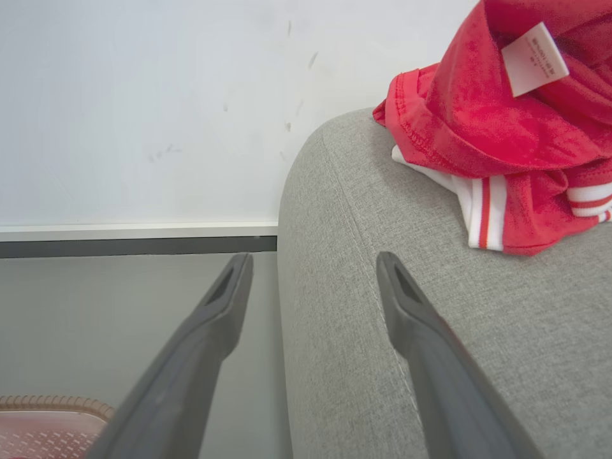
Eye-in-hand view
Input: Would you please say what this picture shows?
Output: The picture shows a red garment with white striped trim lying on a grey upholstered surface, seen from above a two-fingered gripper.
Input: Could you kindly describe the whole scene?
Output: A grey fabric-covered piece of furniture stands beside a white wall with some faint marks on it, and a crumpled red garment with a white label rests on top. Two grey gripper fingers reach in from the bottom, above the furniture and a plain grey floor. Part of a pinkish basket-like container with a tan rim is visible in the lower left corner.
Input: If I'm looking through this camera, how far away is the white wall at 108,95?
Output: 43.0 cm
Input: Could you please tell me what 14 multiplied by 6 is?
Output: 14 multiplied by 6 is 84.
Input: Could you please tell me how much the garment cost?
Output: Sorry, I can't tell its price.
